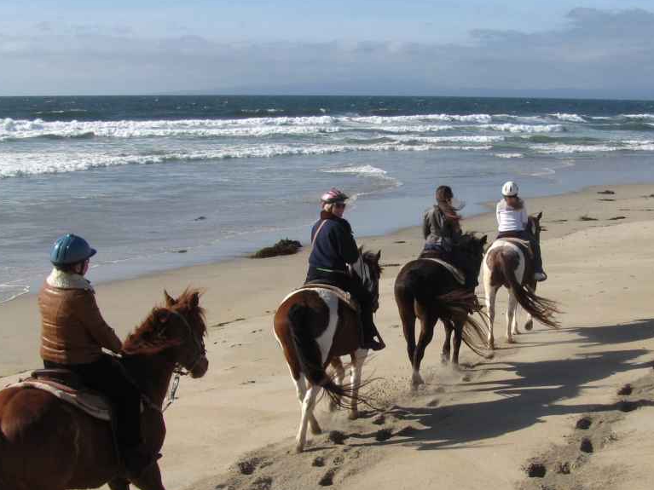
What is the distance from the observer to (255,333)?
421 inches

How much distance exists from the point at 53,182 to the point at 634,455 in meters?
24.2

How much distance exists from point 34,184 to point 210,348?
1894cm

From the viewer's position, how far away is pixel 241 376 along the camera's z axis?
356 inches

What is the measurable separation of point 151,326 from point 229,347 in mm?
4407

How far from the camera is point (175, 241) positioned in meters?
17.9

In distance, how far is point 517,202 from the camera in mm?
10549

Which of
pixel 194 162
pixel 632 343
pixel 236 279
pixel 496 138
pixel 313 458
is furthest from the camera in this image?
pixel 496 138

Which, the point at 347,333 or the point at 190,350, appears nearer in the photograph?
the point at 190,350

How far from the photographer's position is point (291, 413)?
7826mm

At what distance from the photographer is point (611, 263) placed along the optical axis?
1409cm

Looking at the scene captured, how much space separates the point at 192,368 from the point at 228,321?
5752 mm

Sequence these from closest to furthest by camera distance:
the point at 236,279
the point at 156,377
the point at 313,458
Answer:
the point at 156,377
the point at 313,458
the point at 236,279

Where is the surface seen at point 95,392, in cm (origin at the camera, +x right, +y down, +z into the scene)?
(-129, 83, 517)

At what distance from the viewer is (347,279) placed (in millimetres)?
7955

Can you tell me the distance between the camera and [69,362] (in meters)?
5.17

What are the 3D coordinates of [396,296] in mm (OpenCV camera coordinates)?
(667, 491, 8701)

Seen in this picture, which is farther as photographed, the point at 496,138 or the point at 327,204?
the point at 496,138

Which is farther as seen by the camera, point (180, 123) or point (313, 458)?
point (180, 123)

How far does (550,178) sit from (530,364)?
70.2ft

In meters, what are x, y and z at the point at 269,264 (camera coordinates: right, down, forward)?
(-0.95, 0.34, 15.25)

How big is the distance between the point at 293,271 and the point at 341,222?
6871 millimetres

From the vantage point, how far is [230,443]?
23.6 feet
